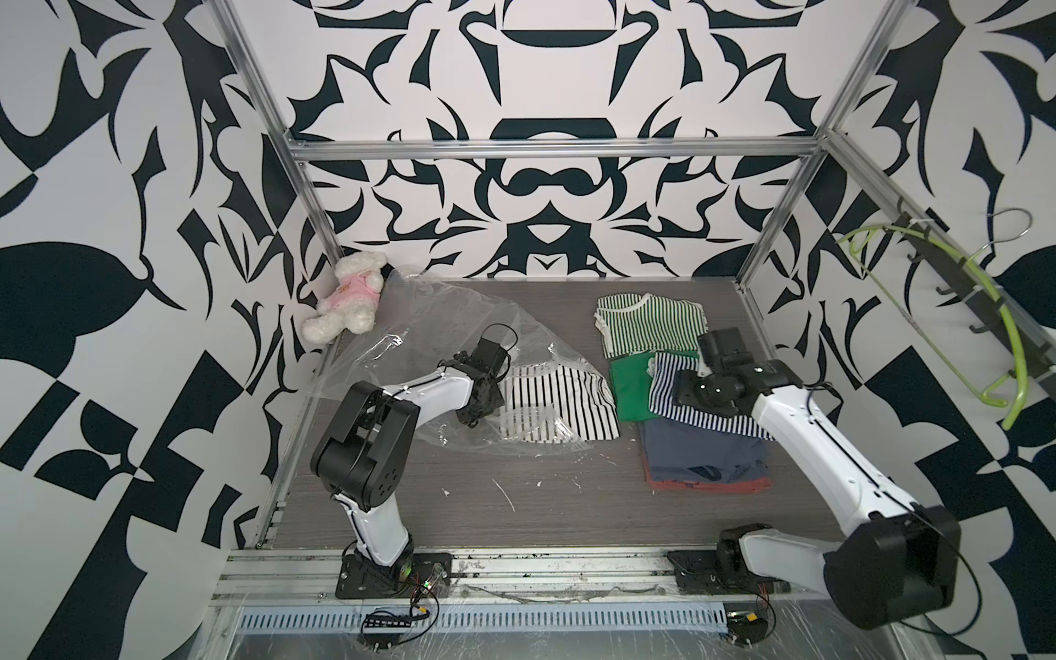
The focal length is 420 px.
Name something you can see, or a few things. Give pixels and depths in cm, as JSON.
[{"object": "red folded t-shirt", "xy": [758, 485], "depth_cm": 83.0}]
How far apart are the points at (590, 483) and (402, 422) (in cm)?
51.7
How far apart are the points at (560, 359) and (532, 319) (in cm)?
16.1
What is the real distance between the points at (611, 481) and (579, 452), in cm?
8.6
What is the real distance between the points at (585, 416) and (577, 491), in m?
0.17
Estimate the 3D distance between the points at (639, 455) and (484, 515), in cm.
34.6
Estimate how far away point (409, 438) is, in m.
0.50
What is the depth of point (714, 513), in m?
0.82
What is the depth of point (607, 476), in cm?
87.2
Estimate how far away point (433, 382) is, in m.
0.61
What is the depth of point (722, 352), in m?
0.64
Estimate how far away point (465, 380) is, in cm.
66.7
